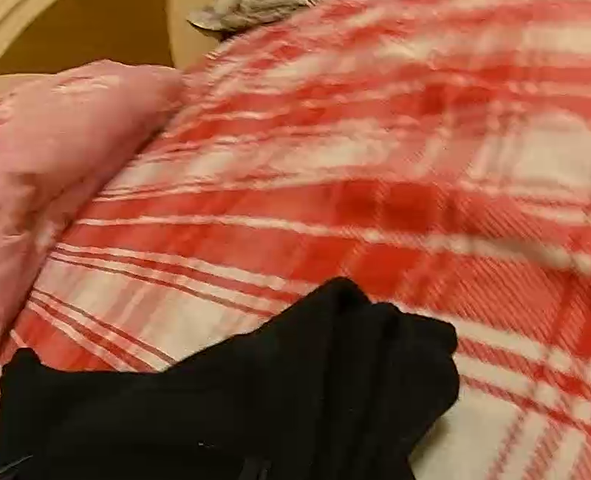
Which is further into the scene, the surface at column 420, row 41 or the surface at column 82, row 387? the surface at column 420, row 41
distance camera the surface at column 17, row 213
(Unit: centimetres) Round it. Write numbers in words. forty-seven centimetres
What depth would a depth sensor at the camera report for the surface at column 392, row 18 (centimetres)? Round it. Write numbers in words. fifty-one centimetres
Give me the range from the camera to the surface at column 64, row 289. (Unit: centimetres) Round it. Write numbers in words. forty-two centimetres
